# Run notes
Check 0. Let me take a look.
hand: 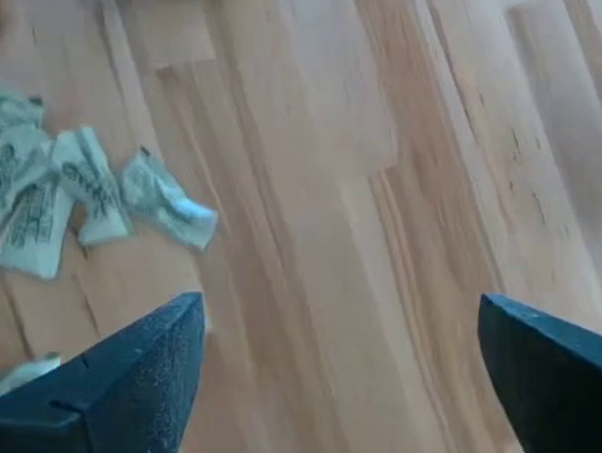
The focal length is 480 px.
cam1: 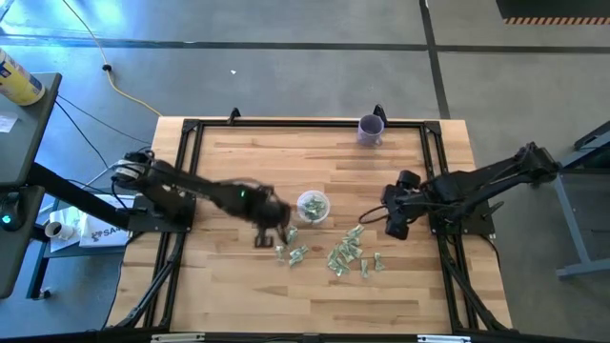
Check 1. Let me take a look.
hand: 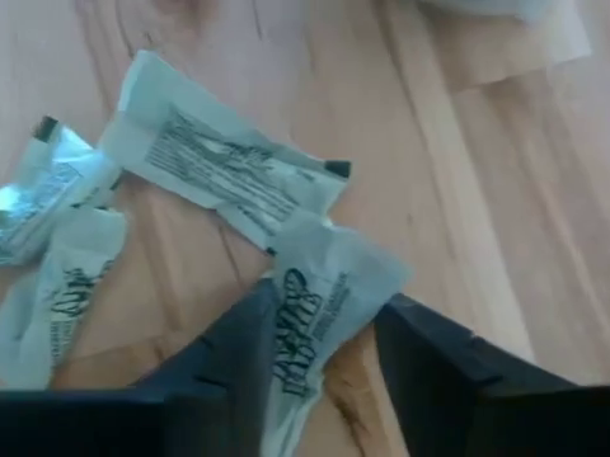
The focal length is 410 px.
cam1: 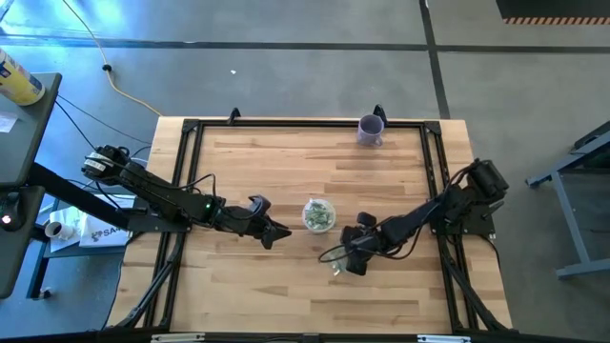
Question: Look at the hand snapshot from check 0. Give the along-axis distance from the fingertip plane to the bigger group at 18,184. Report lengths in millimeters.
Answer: approx. 133 millimeters

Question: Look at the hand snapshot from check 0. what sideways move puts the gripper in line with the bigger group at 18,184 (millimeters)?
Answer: left by 152 millimeters

